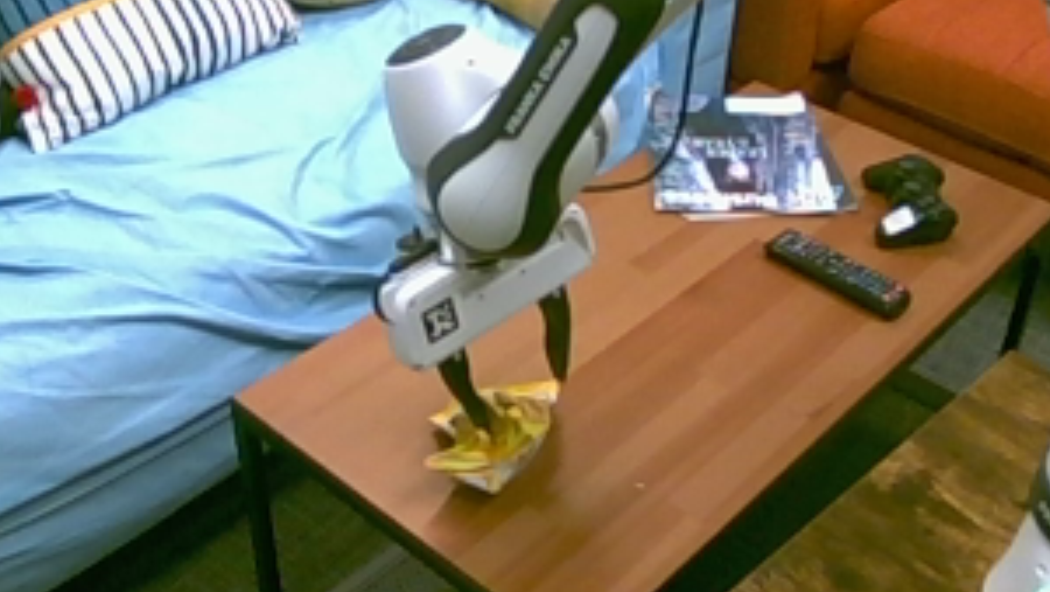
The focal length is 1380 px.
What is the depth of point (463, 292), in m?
1.133
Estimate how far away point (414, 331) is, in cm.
111.0
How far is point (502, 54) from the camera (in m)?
1.044
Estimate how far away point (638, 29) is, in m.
0.870
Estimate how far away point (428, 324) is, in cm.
111.8
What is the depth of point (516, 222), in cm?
95.4
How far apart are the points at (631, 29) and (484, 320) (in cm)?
35.9
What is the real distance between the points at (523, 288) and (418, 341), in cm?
10.7
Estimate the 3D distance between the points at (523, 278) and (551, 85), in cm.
29.4
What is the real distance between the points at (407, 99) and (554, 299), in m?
0.251
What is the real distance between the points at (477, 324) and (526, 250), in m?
0.186
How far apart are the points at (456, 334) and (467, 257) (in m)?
0.072
